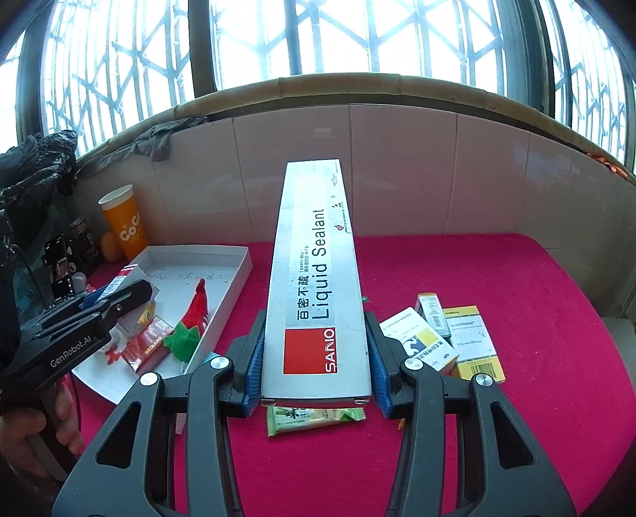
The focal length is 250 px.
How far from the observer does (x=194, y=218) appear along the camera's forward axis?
1.523 feet

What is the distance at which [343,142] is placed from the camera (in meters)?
0.37

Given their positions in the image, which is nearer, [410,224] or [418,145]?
[418,145]

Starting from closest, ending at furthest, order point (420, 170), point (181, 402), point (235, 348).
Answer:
point (181, 402) → point (235, 348) → point (420, 170)

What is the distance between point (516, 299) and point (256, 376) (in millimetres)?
397

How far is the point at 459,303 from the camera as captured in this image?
0.997ft

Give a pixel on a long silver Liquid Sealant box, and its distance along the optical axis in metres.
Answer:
(314, 274), 0.112 metres

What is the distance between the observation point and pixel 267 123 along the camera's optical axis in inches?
14.09

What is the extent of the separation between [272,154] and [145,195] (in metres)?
0.30

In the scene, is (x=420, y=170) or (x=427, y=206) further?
(x=427, y=206)

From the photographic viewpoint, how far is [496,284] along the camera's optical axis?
1.049ft

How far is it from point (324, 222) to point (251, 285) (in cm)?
27.5

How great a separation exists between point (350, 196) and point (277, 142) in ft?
0.52

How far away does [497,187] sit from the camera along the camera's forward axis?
383mm

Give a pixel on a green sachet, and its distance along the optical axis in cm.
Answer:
(314, 418), 19.7 cm

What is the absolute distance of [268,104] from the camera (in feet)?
1.20

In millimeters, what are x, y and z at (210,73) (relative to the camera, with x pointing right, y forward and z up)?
(-230, 385, 409)

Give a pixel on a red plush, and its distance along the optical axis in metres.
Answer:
(197,314), 0.285 metres

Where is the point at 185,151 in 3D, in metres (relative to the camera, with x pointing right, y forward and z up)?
(-0.244, 0.383, 0.204)

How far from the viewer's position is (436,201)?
41.8 centimetres

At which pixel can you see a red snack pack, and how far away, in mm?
(149, 348), 249 mm
